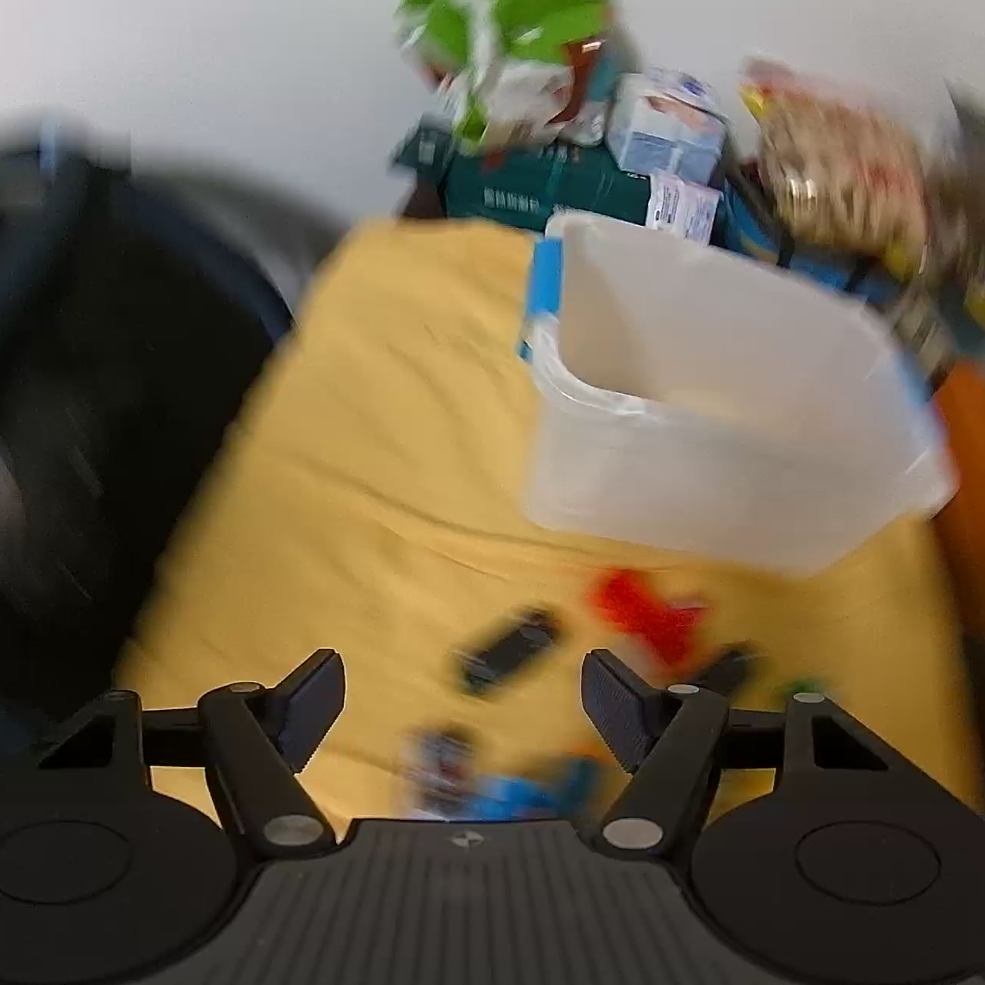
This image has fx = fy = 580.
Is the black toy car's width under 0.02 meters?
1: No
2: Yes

1

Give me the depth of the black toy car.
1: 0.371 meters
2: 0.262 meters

1

